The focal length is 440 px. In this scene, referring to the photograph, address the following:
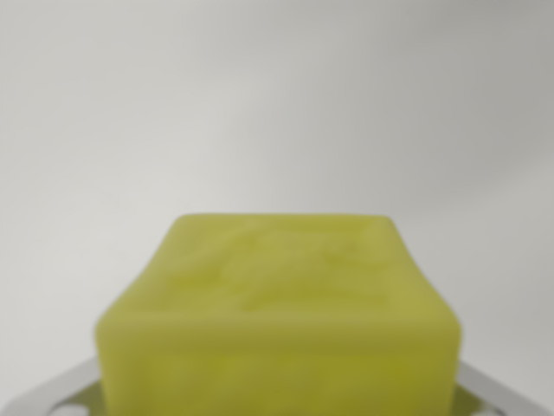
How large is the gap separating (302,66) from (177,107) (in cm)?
10.2

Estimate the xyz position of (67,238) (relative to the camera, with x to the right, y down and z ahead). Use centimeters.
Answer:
(-18.5, 2.5, 37.8)

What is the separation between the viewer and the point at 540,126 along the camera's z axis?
34.2cm

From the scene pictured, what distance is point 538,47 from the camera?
0.323 m

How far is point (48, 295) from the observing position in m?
0.394

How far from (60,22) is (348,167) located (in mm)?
243

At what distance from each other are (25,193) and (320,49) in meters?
0.267

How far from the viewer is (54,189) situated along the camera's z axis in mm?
365

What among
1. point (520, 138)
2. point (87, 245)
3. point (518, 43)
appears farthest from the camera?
point (87, 245)

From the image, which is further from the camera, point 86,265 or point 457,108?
point 86,265

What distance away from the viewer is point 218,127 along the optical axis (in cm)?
34.7

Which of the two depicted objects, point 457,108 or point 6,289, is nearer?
point 457,108

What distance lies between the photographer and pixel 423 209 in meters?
0.364

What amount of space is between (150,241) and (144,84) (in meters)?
0.129

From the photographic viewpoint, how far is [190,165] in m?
0.357

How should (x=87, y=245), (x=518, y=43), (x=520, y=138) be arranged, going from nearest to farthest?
1. (x=518, y=43)
2. (x=520, y=138)
3. (x=87, y=245)

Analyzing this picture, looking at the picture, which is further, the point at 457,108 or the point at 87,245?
the point at 87,245

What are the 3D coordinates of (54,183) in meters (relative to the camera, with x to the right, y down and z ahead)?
(-0.189, -0.021, 0.364)

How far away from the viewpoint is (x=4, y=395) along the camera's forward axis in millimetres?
425

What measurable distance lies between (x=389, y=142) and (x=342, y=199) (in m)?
0.059

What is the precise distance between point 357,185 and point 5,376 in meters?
0.376

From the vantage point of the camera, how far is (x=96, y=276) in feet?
1.271

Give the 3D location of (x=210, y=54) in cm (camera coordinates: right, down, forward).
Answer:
(-5.5, -11.7, 33.2)
